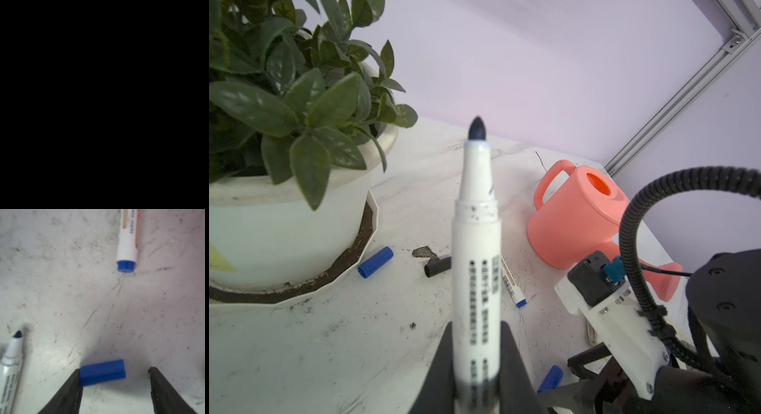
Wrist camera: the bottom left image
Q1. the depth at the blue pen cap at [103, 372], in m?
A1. Maybe 0.09 meters.

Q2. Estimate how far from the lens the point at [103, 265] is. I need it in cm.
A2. Estimated at 9 centimeters.

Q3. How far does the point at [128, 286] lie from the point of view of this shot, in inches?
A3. The point at [128, 286] sits about 3 inches away.

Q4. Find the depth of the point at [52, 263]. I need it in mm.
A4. I'd say 92 millimeters.

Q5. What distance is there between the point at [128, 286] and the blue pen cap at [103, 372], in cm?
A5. About 6 centimeters apart.

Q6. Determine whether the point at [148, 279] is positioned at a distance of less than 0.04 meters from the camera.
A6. No

